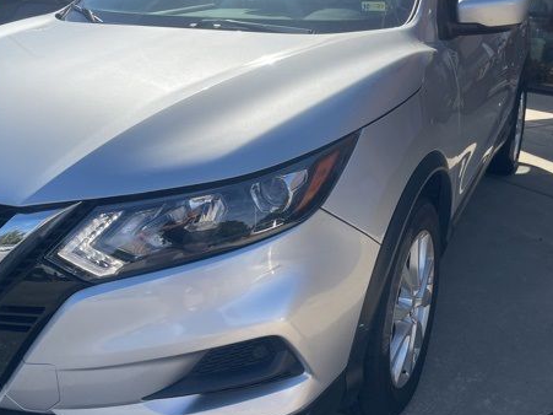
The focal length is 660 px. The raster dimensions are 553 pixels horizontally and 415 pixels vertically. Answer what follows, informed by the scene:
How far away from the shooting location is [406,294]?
88.8 inches

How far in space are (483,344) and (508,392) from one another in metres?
0.35

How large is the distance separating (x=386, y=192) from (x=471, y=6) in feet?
3.58

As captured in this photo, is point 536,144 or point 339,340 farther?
point 536,144

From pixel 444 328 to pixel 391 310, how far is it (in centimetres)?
104

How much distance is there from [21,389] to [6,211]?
41cm

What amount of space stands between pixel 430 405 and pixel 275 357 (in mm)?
1061

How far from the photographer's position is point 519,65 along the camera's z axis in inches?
176

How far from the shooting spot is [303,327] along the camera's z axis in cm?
161

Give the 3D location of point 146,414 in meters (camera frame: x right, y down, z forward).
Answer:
(-0.30, 0.47, 1.56)

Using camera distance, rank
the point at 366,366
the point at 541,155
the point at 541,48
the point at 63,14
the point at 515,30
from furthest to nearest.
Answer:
the point at 541,48 → the point at 541,155 → the point at 515,30 → the point at 63,14 → the point at 366,366

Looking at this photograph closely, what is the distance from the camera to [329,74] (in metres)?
1.97

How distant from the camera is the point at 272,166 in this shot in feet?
5.26

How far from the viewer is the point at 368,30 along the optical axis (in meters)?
2.43

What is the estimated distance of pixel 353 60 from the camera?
2.09 metres

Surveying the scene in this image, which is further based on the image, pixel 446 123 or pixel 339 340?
pixel 446 123

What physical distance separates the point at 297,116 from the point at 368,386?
909mm

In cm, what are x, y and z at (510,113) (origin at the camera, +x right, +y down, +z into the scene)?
(163, -65, 449)

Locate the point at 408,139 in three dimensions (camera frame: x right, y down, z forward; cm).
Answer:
(41, -21, 203)

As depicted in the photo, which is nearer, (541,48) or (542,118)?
(542,118)

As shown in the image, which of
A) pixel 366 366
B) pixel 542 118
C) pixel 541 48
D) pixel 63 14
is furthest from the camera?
pixel 541 48

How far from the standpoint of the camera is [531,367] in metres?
2.68

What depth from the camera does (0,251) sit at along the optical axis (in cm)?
154
